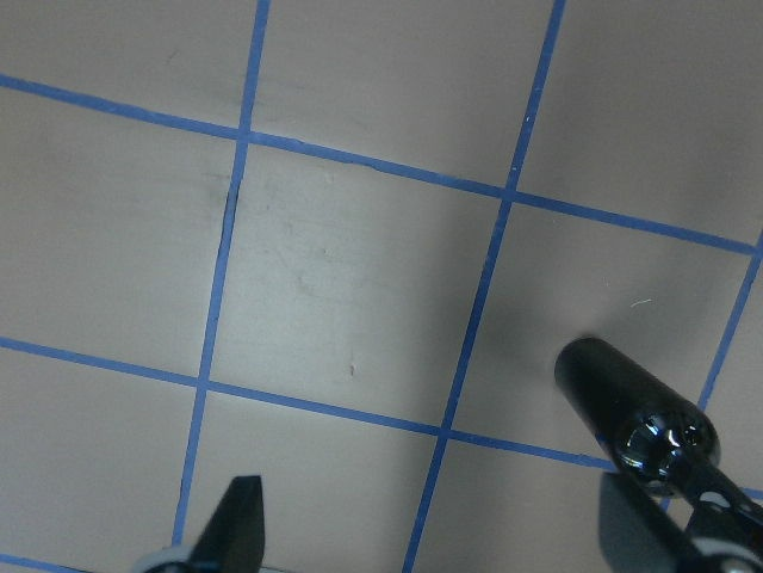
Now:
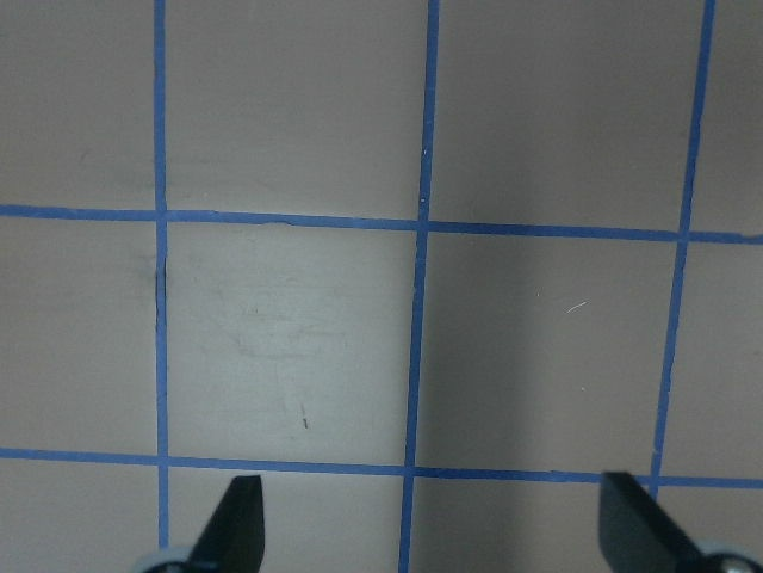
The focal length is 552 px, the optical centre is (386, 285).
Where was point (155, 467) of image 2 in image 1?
[194, 389]
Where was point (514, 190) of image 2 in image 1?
[607, 175]
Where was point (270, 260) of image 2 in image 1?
[347, 202]
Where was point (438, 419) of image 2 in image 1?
[482, 388]
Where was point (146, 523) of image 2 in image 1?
[174, 441]
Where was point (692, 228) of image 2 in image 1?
out of view
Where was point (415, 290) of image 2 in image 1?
[487, 258]
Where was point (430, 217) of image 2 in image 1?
[518, 188]
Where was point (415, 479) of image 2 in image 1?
[448, 441]
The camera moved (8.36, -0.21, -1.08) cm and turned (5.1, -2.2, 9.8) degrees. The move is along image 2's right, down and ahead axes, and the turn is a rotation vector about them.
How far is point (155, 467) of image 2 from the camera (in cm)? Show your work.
In image 1: (194, 389)
Lens distortion: small
Corrected for the turn = (194, 389) rotated by (-5.1, 2.2, -9.8) degrees = (238, 469)
Parallax in x = 238 - 155 = 83 px
Pixels from centre = 238 - 386 = -148 px
Depth = (focal length * move right - pixels from centre * move ahead) / parallax = (552 * 8.36 - (-148) * (-1.08)) / 83 = (4614.72 - 159.84) / 83 = 4454.88 / 83 = 53.7 cm
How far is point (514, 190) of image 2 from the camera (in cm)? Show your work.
In image 1: (607, 175)
Lens distortion: small
Corrected for the turn = (607, 175) rotated by (-5.1, 2.2, -9.8) degrees = (610, 186)
Parallax in x = 610 - 514 = 96 px
Pixels from centre = 610 - 386 = 224 px
Depth = (focal length * move right - pixels from centre * move ahead) / parallax = (552 * 8.36 - 224 * (-1.08)) / 96 = (4614.72 - (-241.92)) / 96 = 4856.64 / 96 = 50.6 cm
